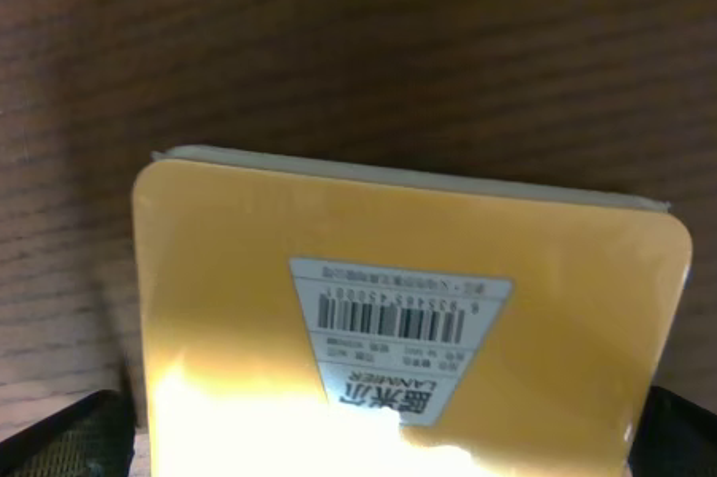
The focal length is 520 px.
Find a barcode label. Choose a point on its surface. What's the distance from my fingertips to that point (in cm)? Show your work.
Where the fingertips would meet: at (372, 432), depth: about 9.5 cm
Barcode label: at (358, 317), depth: about 7.7 cm
Forward = object depth - fingertip depth = 7.7 - 9.5 = -1.8 cm
Right of the fingertips: about -0.2 cm
Down from the fingertips: about -2.4 cm
Total distance = sqrt(forward^2 + right^2 + down^2) = sqrt((-1.8)^2 + (-0.2)^2 + (-2.4)^2) = 3.0 cm
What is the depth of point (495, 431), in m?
0.08
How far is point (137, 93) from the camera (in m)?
0.08
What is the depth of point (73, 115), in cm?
8.2
